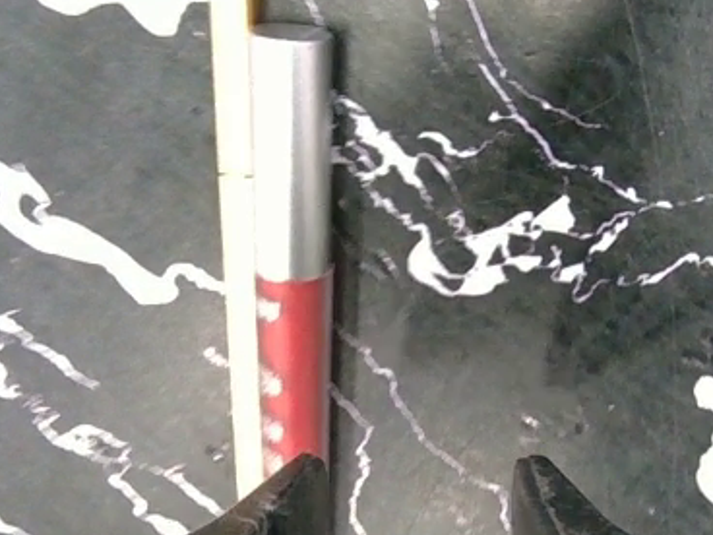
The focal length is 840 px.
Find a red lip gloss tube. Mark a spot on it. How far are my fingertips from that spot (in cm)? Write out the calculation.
Where the fingertips would meet: pixel (414, 474), depth ≈ 14.9 cm
Red lip gloss tube: pixel (289, 45), depth ≈ 12.7 cm
Forward = object depth - fingertip depth = 12.7 - 14.9 = -2.2 cm
Right of the fingertips ≈ -1.8 cm
Down from the fingertips ≈ -6.7 cm
Straight-line distance = sqrt(forward^2 + right^2 + down^2) = sqrt((-2.2)^2 + (-1.8)^2 + (-6.7)^2) = 7.3 cm
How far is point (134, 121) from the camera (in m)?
0.148
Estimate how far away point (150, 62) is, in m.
0.142
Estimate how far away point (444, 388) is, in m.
0.165
